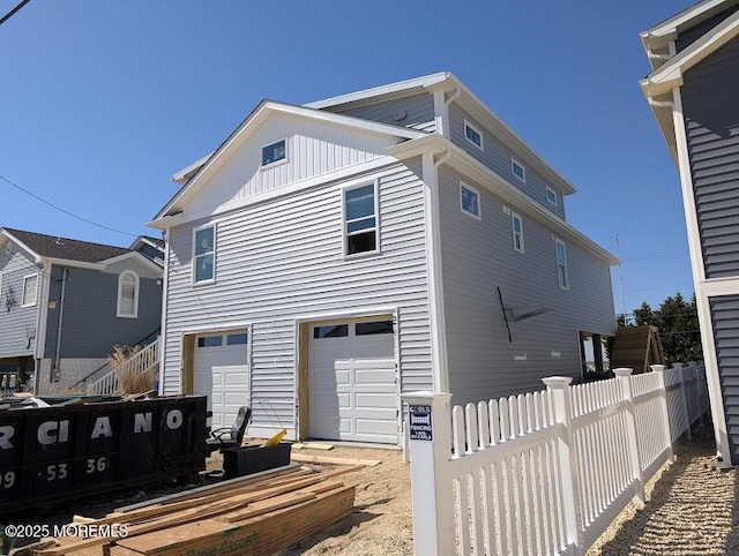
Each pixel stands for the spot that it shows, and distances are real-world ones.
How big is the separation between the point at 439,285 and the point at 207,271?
695 cm

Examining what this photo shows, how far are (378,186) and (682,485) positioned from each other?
7.04 m

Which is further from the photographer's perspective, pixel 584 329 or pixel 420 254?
pixel 584 329

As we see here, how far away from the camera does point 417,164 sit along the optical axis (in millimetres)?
9633

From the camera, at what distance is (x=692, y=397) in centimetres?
1046

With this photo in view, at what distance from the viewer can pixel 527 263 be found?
13.3 metres

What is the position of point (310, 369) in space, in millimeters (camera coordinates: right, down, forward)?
(-1284, 1981, 10758)

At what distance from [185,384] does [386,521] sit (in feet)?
31.0

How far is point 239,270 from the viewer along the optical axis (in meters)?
12.3

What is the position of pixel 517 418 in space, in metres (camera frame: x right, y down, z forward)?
(1.01, 0.96, 3.40)

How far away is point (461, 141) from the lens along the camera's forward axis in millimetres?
11438

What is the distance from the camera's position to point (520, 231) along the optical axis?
516 inches

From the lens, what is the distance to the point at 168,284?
14078 millimetres

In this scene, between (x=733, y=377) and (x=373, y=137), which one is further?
(x=373, y=137)

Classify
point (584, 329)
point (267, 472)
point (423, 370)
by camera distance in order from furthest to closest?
1. point (584, 329)
2. point (423, 370)
3. point (267, 472)

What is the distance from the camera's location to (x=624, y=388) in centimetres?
561

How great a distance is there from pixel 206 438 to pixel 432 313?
426 centimetres

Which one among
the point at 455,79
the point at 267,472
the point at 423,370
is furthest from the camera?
the point at 455,79

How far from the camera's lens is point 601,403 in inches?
192

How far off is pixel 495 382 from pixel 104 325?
54.2ft

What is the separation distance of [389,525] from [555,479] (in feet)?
6.11

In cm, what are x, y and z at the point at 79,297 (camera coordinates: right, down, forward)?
(-1145, 75, 1966)

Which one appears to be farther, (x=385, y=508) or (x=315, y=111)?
(x=315, y=111)
